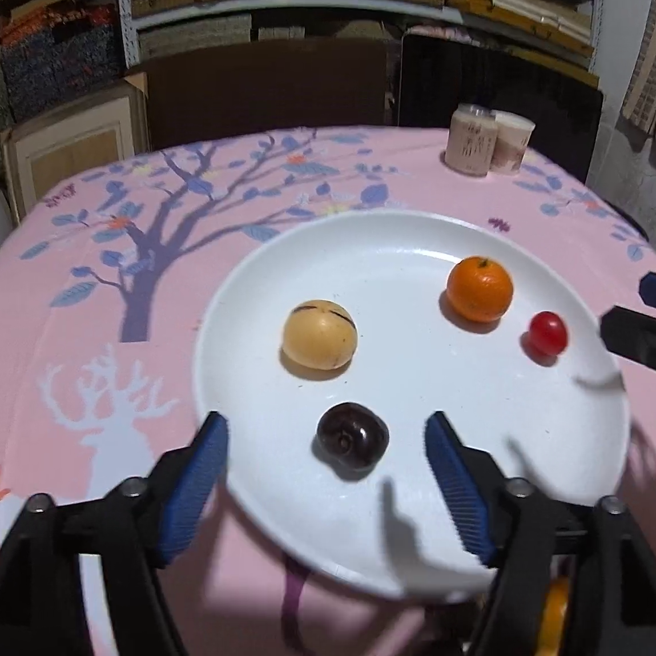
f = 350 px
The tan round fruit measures 40mm across.
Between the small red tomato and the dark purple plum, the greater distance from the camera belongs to the small red tomato.
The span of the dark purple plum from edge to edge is 31mm.
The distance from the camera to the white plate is 171mm.
